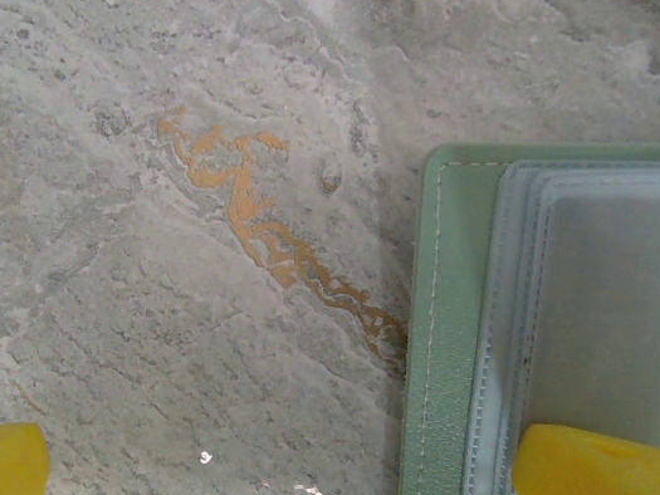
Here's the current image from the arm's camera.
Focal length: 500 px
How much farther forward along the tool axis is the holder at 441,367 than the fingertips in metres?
0.008 meters

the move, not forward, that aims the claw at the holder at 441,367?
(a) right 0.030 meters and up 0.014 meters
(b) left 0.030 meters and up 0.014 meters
(a) right 0.030 meters and up 0.014 meters

